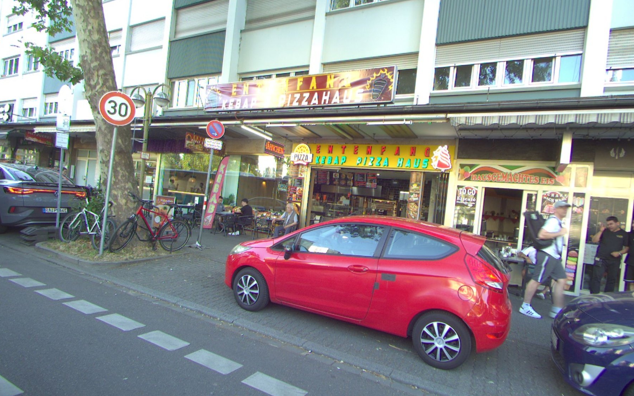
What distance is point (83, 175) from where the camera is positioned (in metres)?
18.0

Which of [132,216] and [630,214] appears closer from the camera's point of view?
[132,216]

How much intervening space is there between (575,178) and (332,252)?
6691mm

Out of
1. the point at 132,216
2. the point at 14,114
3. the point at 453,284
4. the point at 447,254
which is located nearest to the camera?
the point at 453,284

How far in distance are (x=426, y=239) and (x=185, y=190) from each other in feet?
65.8

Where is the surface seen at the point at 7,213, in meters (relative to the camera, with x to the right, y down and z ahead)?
(-6.80, 0.33, 7.56)

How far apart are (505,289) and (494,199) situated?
34.7ft

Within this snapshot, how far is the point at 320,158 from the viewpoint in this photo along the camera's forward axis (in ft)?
35.9

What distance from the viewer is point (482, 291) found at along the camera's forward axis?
11.6ft

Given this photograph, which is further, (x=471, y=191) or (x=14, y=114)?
(x=14, y=114)

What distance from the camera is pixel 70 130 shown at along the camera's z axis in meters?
7.40

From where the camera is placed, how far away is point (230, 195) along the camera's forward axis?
1328 cm

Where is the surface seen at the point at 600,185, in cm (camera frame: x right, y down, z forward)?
(658, -27, 826)

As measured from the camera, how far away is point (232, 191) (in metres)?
13.2

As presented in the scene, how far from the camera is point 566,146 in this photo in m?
6.87

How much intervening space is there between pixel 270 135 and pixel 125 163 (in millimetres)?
5258

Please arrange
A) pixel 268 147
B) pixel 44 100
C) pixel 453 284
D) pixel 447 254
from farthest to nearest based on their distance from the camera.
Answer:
pixel 44 100, pixel 268 147, pixel 447 254, pixel 453 284

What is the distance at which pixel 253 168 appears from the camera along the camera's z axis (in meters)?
13.7

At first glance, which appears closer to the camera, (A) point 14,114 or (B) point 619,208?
(B) point 619,208

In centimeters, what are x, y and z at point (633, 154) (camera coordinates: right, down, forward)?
(661, -87, 745)

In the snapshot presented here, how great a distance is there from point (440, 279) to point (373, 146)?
270 inches

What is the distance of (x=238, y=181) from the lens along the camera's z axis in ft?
43.2

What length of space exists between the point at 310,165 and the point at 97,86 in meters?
6.11
